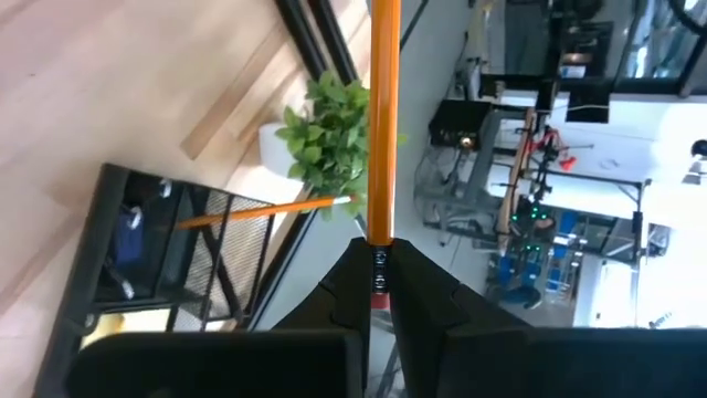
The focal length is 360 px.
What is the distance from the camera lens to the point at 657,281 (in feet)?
11.790

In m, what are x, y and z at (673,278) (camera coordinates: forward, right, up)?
(3.532, 3.199, -0.825)

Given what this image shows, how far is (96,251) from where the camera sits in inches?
10.73

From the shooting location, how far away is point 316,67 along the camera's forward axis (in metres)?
0.484

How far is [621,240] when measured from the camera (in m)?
3.701

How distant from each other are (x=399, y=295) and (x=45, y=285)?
0.308m

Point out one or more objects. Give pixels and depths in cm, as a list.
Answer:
- organizer (166, 260): 31.8 cm
- pencil (384, 111): 10.1 cm

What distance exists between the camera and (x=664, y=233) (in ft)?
11.599

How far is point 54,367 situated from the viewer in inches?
11.13

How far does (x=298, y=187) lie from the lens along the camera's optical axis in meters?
0.514

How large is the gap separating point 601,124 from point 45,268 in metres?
4.467

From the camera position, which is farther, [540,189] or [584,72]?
[584,72]

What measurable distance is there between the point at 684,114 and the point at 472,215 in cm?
226.9

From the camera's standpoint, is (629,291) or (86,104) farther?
(629,291)

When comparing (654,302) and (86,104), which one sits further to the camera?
(654,302)

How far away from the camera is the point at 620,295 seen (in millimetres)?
3771

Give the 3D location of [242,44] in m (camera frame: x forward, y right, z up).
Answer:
(0.386, -0.118, 0.162)

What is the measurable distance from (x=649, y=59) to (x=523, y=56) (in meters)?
1.297
